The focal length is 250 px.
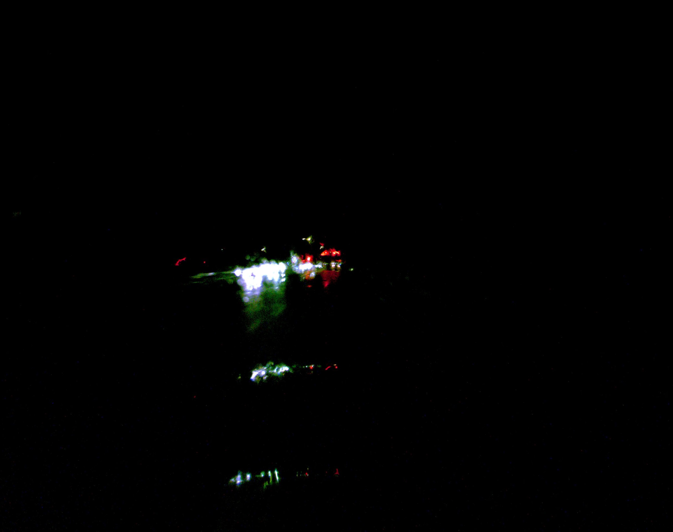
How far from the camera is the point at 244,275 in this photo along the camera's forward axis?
121 ft

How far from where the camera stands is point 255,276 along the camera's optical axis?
37413 mm

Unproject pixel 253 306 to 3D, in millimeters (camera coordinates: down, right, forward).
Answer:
(1548, -3293, 9489)

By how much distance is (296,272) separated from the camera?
5604 cm

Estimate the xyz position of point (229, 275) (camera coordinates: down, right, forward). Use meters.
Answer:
(1.62, -16.33, 36.91)

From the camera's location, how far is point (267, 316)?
7574mm

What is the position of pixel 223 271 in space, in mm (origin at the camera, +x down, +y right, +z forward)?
(1184, -20232, 43138)

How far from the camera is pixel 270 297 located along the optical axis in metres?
12.0

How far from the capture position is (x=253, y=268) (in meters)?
37.4

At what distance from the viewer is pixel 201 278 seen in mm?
28986

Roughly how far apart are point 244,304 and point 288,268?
1830 inches

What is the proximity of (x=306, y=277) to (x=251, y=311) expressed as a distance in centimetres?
4834

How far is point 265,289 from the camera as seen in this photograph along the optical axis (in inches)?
618

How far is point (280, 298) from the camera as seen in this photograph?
11.4m
